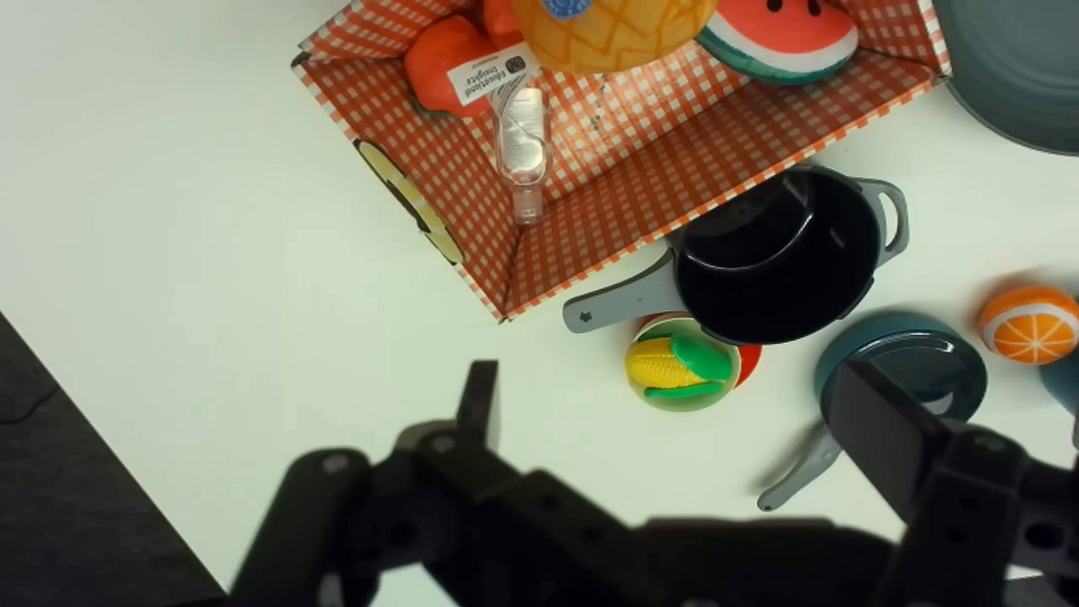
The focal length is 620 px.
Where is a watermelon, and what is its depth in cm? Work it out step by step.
Pixel: (785, 39)
Opposite edges: (698, 42), (857, 42)
Apparent size = 857 - 698 = 159 px
True size ≈ 7.8 cm
Distance from the camera = focal length · true size / apparent size = 620 · 7.8 / 159 = 30.4 cm
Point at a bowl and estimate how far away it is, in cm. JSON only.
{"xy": [679, 404], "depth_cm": 45.2}
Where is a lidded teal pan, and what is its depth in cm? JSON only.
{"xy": [918, 363], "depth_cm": 44.7}
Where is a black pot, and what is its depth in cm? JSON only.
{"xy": [775, 287], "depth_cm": 41.9}
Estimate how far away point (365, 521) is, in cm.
10.8
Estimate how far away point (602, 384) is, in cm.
51.1
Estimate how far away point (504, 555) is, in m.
0.09
